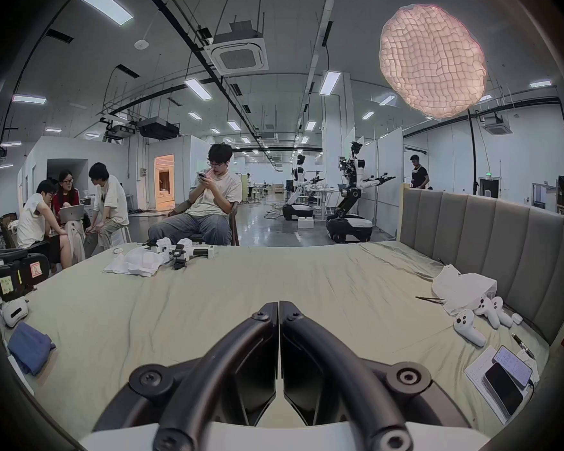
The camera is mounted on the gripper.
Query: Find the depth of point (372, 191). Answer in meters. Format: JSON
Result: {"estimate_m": 3.40}
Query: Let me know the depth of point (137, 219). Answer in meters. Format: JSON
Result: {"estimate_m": 4.81}
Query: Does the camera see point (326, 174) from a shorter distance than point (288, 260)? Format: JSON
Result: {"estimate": false}
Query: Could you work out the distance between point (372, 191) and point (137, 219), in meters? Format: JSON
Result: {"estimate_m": 6.77}
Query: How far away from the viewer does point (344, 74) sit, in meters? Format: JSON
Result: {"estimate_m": 4.68}
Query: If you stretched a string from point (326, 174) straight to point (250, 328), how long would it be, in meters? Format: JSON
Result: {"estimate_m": 5.96}
